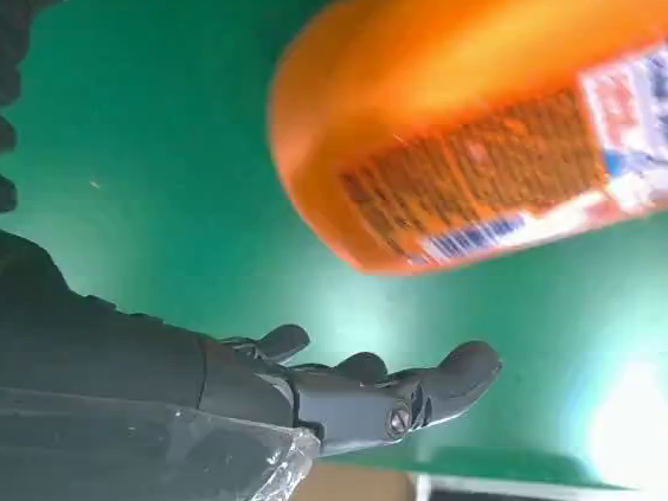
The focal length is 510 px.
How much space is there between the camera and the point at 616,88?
10.3 cm

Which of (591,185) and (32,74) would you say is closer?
(591,185)

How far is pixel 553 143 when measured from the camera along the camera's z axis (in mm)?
114

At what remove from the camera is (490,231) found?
13.7cm

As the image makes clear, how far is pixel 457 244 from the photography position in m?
0.143

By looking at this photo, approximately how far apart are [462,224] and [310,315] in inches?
9.04

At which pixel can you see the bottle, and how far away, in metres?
(573, 109), 0.108 metres

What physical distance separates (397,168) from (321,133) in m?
0.021

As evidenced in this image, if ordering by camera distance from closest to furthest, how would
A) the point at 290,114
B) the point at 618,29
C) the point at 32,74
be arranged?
the point at 618,29 < the point at 290,114 < the point at 32,74

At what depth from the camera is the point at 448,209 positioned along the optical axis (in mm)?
133

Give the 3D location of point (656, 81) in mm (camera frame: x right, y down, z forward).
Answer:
(66, -35, 100)

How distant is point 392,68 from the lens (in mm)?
117

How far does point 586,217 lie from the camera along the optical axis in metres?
0.129

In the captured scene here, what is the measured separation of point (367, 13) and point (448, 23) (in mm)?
24

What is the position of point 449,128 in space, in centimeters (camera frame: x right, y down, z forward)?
(2.7, -2.9, 11.8)

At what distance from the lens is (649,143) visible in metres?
0.109

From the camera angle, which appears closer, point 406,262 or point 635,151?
point 635,151
